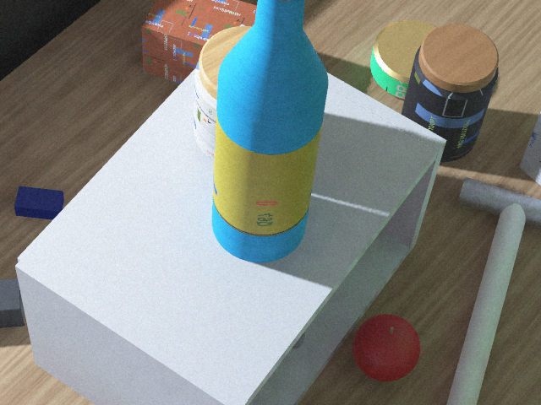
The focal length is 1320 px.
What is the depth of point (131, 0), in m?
1.406
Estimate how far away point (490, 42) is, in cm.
123.6
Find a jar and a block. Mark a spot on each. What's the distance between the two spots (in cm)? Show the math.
Jar: pixel (452, 86), depth ~ 121.2 cm
Block: pixel (38, 202), depth ~ 124.2 cm
Difference in the image plane ~ 40.1 cm
Depth difference = 124.2 - 121.2 = 3.0 cm
Straight-line distance = sqrt(difference in the image plane**2 + depth difference**2) = sqrt(40.1**2 + 3.0**2) = 40.2 cm
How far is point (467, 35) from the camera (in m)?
1.240
